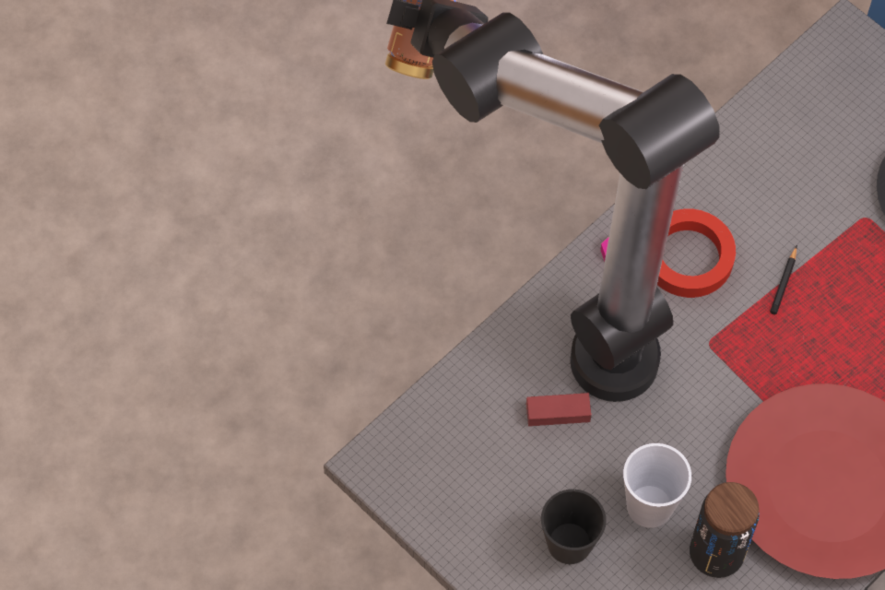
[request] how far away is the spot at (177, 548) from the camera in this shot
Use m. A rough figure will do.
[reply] 3.5
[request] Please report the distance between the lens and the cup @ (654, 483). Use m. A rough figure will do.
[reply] 2.6
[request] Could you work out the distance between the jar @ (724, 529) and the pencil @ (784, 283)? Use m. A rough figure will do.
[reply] 0.4
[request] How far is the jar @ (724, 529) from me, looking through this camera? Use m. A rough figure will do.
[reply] 2.4
